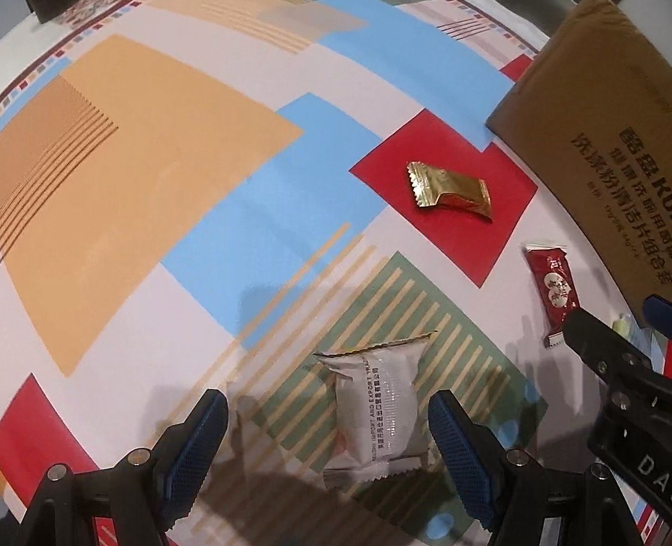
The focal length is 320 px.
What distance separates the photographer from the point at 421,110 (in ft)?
0.643

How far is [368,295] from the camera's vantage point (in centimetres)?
15.1

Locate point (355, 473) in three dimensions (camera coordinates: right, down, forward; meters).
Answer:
(0.008, 0.079, 0.108)

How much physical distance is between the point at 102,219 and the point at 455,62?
0.305 m

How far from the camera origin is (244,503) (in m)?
0.112

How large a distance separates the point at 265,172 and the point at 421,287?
0.101 metres

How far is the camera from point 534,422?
0.477ft

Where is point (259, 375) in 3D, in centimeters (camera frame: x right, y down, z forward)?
(-3.4, 4.5, 13.2)

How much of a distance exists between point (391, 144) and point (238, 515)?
0.712 feet

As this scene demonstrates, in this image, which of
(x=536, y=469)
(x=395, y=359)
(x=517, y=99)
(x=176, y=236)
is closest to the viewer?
(x=536, y=469)

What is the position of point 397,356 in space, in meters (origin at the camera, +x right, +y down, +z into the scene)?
(0.024, 0.032, 0.118)

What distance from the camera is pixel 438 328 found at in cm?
15.2

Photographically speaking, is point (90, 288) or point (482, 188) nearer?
point (90, 288)

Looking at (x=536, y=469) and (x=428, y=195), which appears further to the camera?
(x=428, y=195)

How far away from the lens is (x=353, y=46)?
0.211 m

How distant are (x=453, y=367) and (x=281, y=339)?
0.283ft

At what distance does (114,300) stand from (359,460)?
0.447ft

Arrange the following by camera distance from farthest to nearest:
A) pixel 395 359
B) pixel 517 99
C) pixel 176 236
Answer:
pixel 517 99 → pixel 176 236 → pixel 395 359

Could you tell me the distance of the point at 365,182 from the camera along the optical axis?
16.9cm

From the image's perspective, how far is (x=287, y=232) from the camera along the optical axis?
153 mm

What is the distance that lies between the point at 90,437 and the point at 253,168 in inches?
6.50

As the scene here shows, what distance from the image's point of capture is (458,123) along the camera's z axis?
199 millimetres

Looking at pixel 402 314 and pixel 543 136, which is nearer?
pixel 402 314
